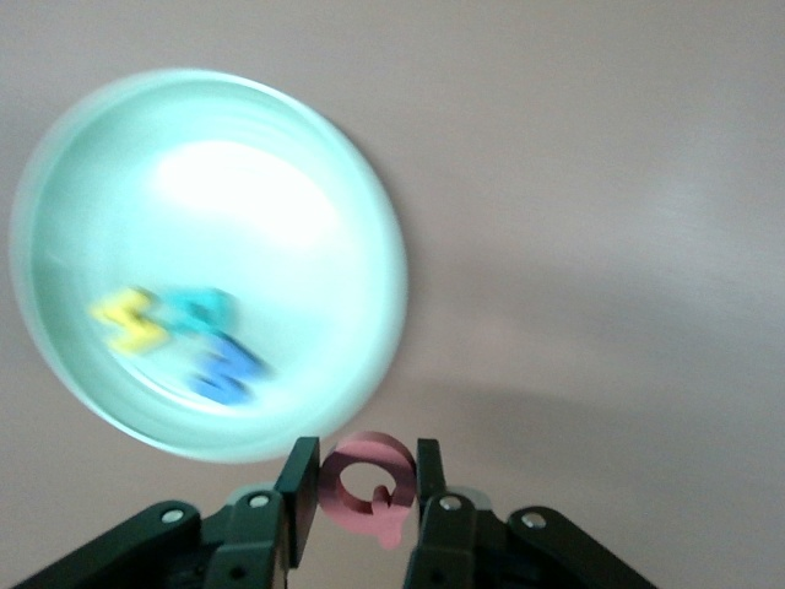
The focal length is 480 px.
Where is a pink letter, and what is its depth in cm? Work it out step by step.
Location: (380, 515)
Edges: (348, 529), (392, 438)
Apparent span = √((392 − 348)² + (529 − 438)²) = 101 px
Real span ≈ 3.0 cm
Distance = focal length × real span / apparent span = 480 × 3.0 / 101 = 14.3 cm
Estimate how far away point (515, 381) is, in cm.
26.8
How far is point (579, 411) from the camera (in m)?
0.27
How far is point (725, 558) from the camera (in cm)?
27.9
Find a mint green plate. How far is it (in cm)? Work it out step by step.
Location: (184, 178)
Edges: (149, 443), (267, 88)
Apparent span = √((267 − 149)² + (443 − 88)²) = 374 px
Real span ≈ 19.8 cm
Distance = focal length × real span / apparent span = 480 × 19.8 / 374 = 25.4 cm
